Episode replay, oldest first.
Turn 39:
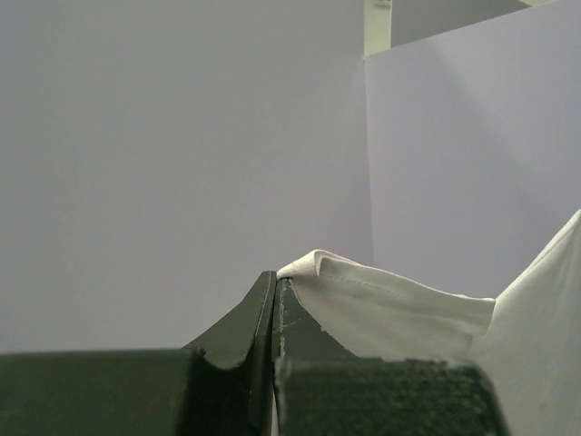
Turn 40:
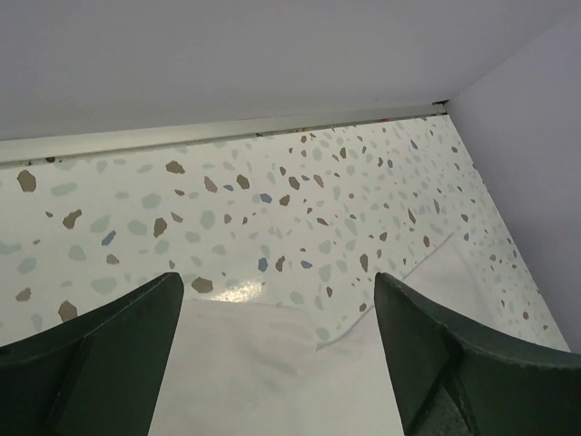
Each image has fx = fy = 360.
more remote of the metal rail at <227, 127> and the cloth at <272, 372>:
The metal rail.
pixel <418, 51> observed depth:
483 mm.
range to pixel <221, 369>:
329 mm.
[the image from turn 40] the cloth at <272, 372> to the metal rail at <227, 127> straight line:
282 mm.
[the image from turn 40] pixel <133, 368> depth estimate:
102 mm.
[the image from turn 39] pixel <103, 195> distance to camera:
583 mm.
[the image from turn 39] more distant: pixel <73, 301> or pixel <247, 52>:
Pixel <247, 52>.
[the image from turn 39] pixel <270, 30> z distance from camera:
775 mm.
